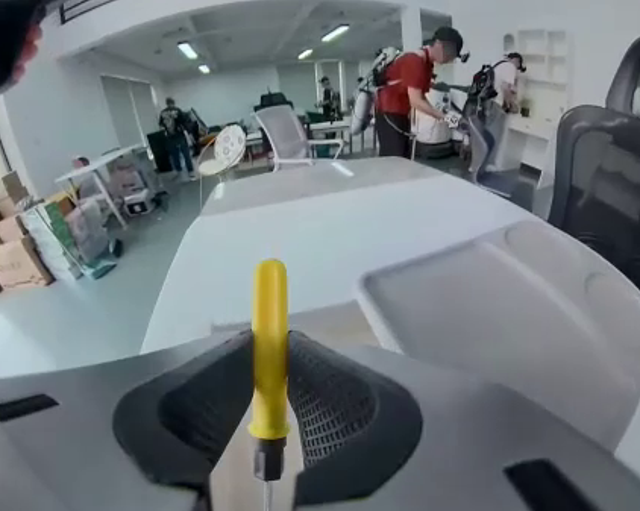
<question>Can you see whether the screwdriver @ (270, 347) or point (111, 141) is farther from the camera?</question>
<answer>My answer is point (111, 141).</answer>
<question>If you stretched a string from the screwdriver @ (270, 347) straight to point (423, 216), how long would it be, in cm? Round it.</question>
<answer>40 centimeters or so.</answer>
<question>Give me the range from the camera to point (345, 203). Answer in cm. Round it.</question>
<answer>Roughly 48 centimeters.</answer>
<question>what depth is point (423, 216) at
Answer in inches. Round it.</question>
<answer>Estimated at 17 inches.</answer>
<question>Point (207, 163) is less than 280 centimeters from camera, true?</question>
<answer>yes</answer>
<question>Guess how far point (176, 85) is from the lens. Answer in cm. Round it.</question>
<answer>The depth is 439 centimeters.</answer>
